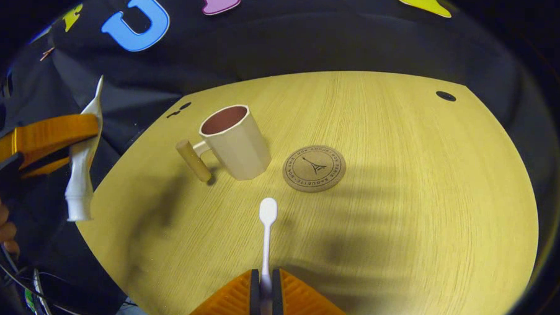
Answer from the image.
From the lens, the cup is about 9.9 inches away.
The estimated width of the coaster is 3.5 inches.
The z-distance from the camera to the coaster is 11.0 inches.
